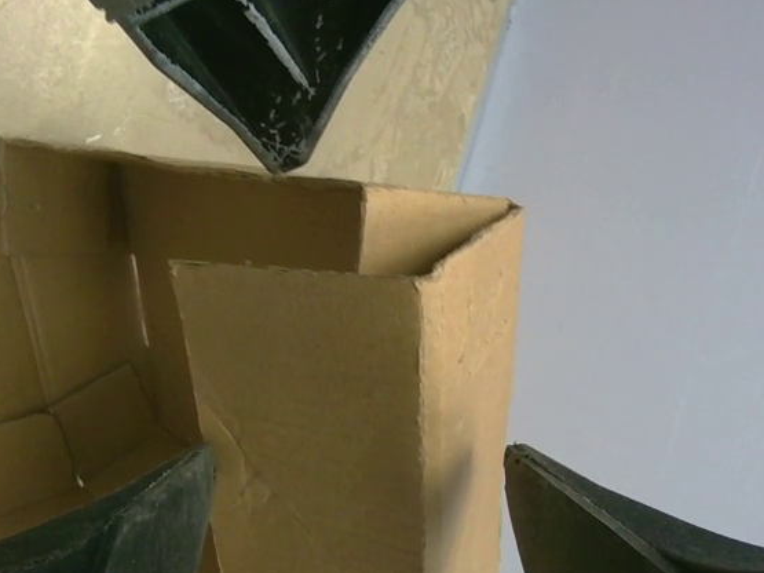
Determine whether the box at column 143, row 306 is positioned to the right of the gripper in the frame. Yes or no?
No

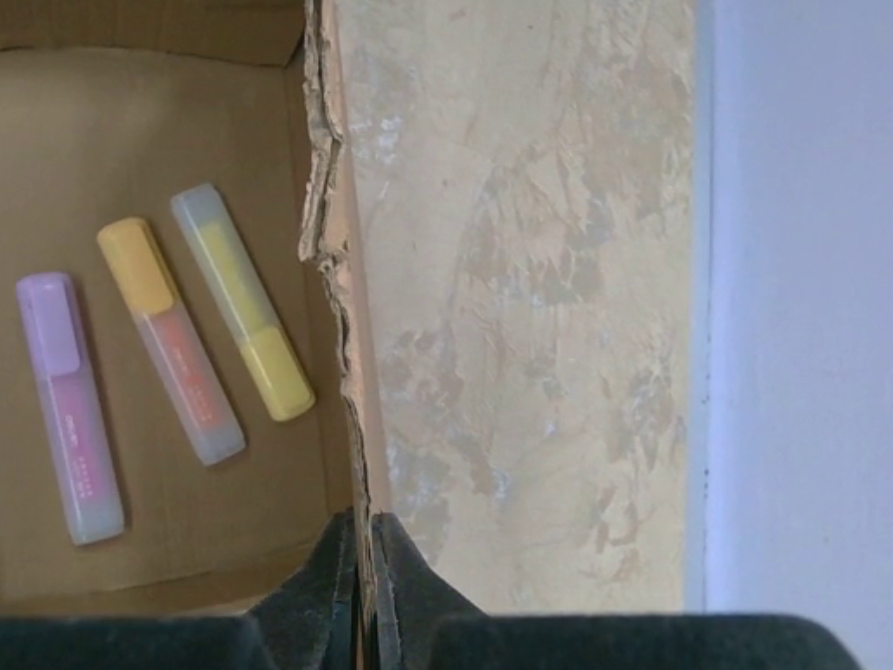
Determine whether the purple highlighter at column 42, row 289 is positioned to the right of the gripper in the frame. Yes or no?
No

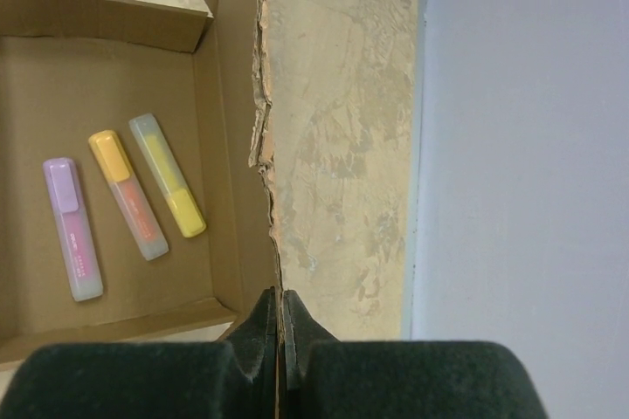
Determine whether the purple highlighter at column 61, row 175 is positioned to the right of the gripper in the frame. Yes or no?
No

